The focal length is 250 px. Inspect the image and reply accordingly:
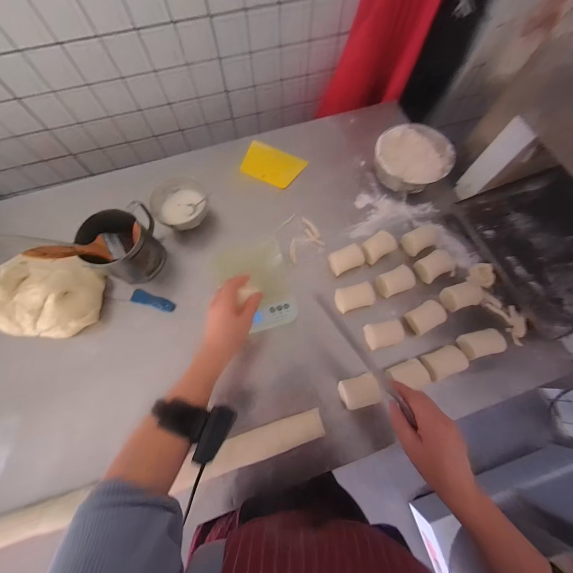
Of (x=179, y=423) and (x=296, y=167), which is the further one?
(x=296, y=167)

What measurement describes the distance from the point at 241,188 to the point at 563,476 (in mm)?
1915

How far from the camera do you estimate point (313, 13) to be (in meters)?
0.763

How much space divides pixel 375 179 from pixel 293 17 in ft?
1.921

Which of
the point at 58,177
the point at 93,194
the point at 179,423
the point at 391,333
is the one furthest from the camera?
the point at 58,177

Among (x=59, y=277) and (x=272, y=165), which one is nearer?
(x=59, y=277)

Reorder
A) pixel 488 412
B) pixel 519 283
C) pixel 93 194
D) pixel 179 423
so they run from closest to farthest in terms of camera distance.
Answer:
1. pixel 179 423
2. pixel 519 283
3. pixel 93 194
4. pixel 488 412

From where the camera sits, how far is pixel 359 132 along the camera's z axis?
0.692m

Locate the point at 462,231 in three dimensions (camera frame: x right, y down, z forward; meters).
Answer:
(0.412, -0.128, 0.588)

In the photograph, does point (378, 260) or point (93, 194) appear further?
point (93, 194)

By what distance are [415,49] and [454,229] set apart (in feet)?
1.815

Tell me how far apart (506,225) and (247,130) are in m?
0.924

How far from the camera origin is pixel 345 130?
70.3 centimetres

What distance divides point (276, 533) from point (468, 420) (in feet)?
5.592

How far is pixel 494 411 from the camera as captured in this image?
140.6 centimetres

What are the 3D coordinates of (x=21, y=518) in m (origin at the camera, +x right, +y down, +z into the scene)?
(-0.437, 0.383, 0.416)

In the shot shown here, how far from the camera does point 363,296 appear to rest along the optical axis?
0.521m

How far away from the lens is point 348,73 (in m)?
0.863

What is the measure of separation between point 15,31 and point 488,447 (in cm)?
249.0

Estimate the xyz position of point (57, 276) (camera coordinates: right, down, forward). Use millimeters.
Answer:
(-453, -19, 498)

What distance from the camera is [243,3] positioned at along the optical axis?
0.696 metres

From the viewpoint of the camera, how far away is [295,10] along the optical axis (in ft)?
2.457

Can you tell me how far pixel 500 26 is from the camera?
0.675 meters
